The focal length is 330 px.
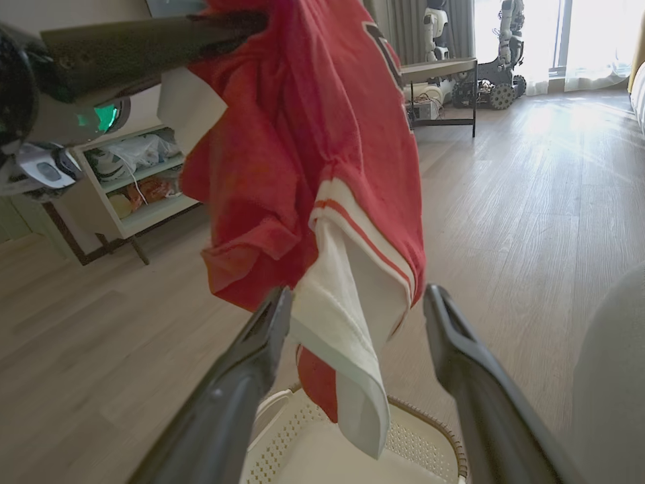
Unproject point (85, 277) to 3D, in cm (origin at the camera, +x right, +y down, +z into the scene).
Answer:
(-98.7, 15.1, 147.0)

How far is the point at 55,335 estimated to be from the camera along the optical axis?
1136 mm

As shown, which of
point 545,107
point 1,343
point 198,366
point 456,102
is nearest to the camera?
point 198,366

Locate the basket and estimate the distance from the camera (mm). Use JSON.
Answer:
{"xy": [409, 429], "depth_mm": 453}

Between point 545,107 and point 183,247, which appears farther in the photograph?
point 545,107

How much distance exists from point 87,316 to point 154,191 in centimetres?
61.1

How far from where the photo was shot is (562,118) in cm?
209.1

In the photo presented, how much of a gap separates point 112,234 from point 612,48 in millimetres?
3951

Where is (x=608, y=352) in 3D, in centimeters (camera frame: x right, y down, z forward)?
(31.8, 12.4, 33.7)

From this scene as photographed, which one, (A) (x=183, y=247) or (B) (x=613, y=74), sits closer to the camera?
(A) (x=183, y=247)

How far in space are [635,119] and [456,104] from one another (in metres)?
1.504

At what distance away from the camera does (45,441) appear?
2.550 feet

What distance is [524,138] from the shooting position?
1876 mm

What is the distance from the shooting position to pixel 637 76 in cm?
183.5

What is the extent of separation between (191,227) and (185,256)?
315 millimetres

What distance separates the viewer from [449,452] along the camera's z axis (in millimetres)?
402

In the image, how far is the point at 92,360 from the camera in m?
0.982

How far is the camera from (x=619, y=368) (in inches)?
11.88
